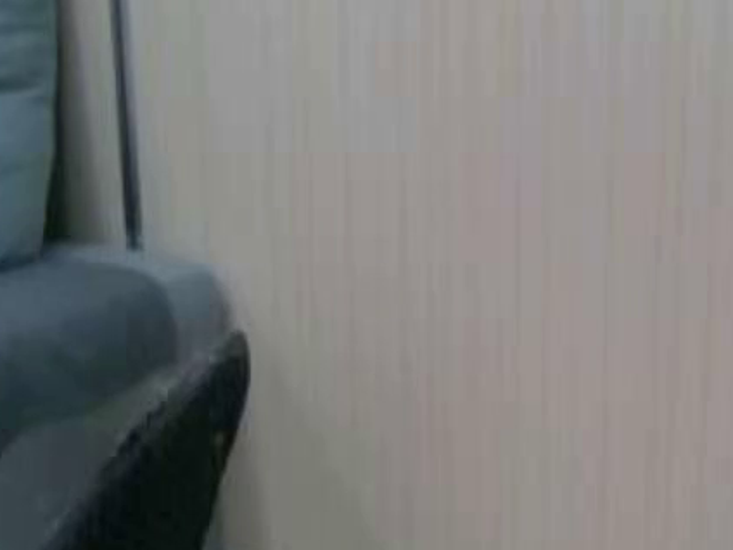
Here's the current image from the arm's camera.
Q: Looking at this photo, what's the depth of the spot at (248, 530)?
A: 1.090 m.
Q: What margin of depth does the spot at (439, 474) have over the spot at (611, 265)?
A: 0.136 m.
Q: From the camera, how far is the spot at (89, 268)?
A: 0.966 m.
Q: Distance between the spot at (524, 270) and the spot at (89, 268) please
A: 0.460 m.
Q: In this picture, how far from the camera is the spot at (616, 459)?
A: 0.835 m.
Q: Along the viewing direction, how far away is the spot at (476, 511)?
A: 0.926 m.
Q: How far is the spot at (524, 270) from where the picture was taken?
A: 0.852 m.
